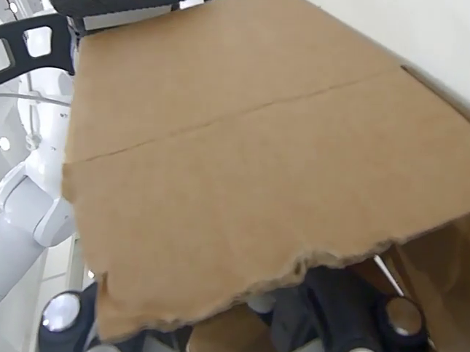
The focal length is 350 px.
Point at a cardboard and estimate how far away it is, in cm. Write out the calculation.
Position in the image: (244, 143)
Edge pixels: (68, 199), (436, 95)
Apparent size = √((436 - 68)² + (199 - 95)²) = 382 px
True size ≈ 8.0 cm
Depth = focal length × true size / apparent size = 350 × 8.0 / 382 = 7.3 cm
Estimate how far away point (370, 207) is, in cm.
5.9
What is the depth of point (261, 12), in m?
0.119
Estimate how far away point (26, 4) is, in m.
6.376
